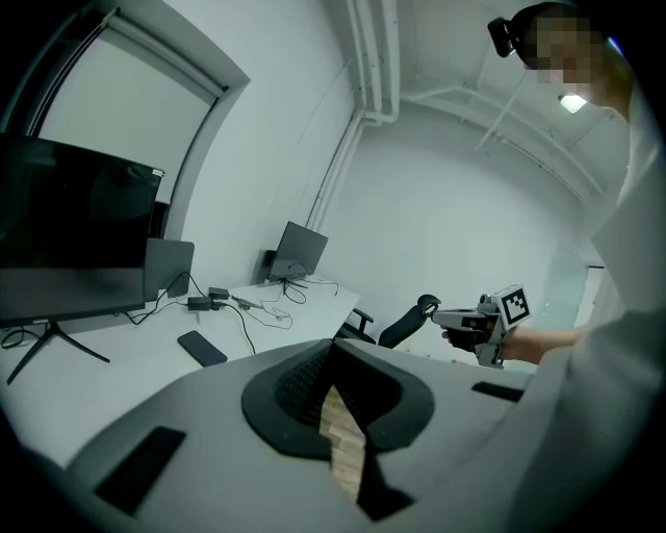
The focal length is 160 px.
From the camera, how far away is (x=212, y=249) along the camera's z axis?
695mm

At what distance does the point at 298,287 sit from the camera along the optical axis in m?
1.241

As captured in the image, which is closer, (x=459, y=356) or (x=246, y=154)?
(x=246, y=154)

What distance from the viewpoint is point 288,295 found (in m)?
1.046

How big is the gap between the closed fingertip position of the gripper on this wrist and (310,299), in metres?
1.049

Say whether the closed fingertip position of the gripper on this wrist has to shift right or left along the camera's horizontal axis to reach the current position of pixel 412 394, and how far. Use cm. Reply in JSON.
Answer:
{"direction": "right", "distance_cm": 2.3}

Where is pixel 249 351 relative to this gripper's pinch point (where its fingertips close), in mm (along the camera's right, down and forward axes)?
(-289, 243, 354)

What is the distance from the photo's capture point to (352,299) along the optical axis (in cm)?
149.4

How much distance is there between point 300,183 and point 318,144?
0.397 meters

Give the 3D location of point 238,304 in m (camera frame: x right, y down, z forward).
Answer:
(-0.454, 0.195, 0.698)

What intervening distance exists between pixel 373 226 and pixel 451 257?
36.24 inches

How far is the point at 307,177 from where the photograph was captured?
1.203 meters

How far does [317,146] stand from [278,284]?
1.174 m

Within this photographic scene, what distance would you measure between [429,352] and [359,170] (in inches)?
90.01

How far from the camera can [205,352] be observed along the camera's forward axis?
0.362m

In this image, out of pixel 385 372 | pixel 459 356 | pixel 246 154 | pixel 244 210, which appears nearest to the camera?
pixel 385 372

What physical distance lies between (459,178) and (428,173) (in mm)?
386

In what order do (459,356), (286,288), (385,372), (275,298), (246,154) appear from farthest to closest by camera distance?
(459,356) → (286,288) → (275,298) → (246,154) → (385,372)

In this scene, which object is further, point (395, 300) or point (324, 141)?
point (395, 300)

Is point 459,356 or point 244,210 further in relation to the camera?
point 459,356

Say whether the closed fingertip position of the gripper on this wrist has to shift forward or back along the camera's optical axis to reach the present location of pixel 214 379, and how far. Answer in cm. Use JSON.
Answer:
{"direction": "back", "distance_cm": 6.0}

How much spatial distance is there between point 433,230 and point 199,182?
192.0cm

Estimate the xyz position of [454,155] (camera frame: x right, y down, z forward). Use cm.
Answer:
(146.8, -130.8, 137.0)

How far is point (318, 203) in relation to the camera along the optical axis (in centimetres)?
145.9

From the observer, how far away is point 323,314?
38.13 inches

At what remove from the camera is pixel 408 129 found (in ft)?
4.902

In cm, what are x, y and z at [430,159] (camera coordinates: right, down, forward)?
(115.2, -122.6, 145.6)
